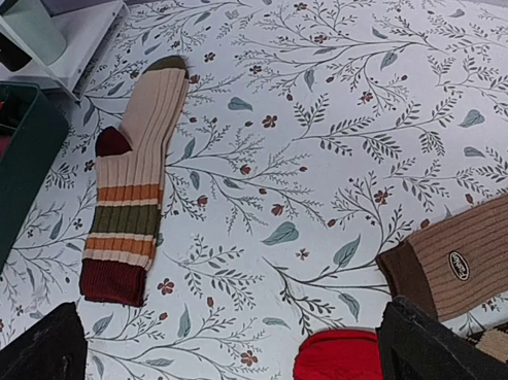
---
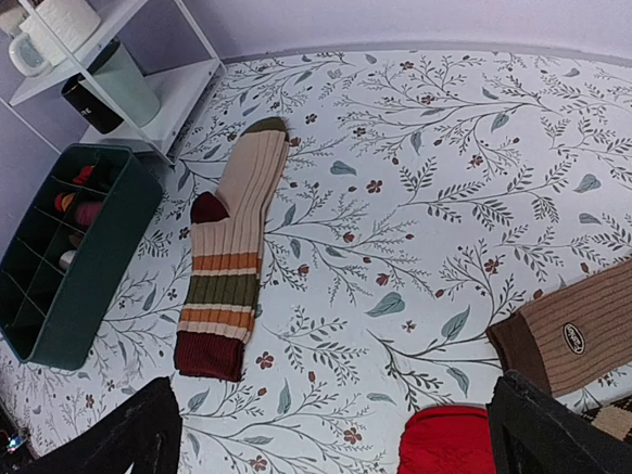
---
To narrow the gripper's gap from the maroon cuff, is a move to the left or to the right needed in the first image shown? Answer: left
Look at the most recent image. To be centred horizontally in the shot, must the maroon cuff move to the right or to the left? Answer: right
